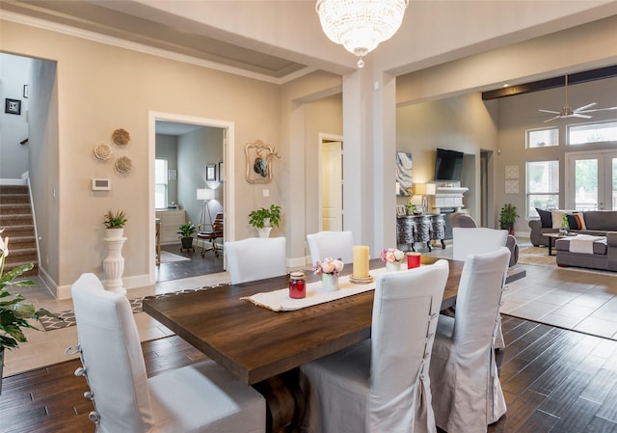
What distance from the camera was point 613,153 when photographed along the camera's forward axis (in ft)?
31.2

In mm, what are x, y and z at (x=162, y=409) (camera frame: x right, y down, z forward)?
(-525, 694, 1342)

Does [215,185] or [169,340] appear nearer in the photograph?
[169,340]

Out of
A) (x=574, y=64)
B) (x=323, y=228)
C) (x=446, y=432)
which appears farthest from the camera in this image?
(x=323, y=228)

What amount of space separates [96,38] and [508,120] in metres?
11.1

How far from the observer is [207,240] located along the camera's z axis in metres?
8.11

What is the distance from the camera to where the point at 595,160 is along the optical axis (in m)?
9.80

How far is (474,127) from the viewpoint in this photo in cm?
1068

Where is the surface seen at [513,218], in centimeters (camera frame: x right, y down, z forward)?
(606, 6, 1102)

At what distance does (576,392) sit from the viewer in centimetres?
233

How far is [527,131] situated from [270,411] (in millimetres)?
12073

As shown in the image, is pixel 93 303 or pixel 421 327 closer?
pixel 93 303

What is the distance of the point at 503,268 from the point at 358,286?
751mm

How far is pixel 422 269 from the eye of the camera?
1.44m

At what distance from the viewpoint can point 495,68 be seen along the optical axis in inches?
207

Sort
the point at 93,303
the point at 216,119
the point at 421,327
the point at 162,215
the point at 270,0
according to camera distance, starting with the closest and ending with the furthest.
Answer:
the point at 93,303 < the point at 421,327 < the point at 270,0 < the point at 216,119 < the point at 162,215

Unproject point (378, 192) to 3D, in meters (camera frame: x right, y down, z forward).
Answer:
(0.92, -0.32, 4.93)

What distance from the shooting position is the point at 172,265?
6438mm

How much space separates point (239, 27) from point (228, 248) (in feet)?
7.97

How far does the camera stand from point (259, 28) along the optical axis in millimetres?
3822

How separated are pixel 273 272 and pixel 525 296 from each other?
3.46 meters

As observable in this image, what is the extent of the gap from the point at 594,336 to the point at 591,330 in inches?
5.7
